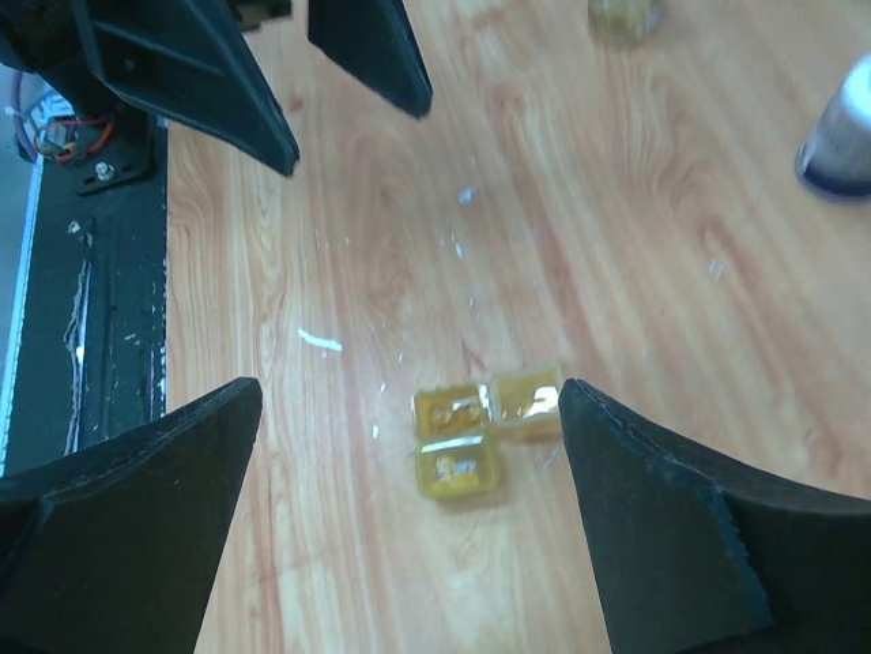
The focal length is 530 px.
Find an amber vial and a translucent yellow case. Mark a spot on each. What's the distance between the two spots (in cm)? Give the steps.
Amber vial: at (618, 21), depth ≈ 36.8 cm
Translucent yellow case: at (460, 466), depth ≈ 26.7 cm
Difference across the image ≈ 30.7 cm
Depth difference = 36.8 - 26.7 = 10.1 cm
Total distance = √(difference across the image² + depth difference²) = √(30.7² + 10.1²) = 32.3 cm
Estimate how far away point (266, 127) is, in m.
0.17
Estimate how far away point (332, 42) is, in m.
0.23
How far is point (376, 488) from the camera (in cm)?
29.6
